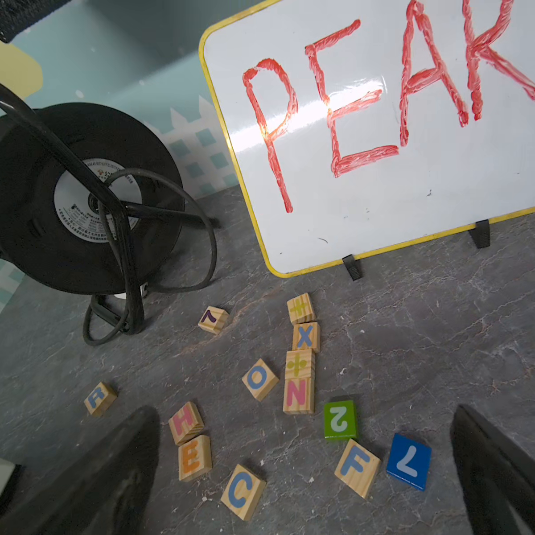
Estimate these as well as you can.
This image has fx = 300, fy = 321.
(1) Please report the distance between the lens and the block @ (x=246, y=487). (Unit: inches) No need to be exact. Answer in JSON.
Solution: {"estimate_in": 11}
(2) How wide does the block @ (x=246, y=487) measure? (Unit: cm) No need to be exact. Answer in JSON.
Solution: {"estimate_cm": 3}
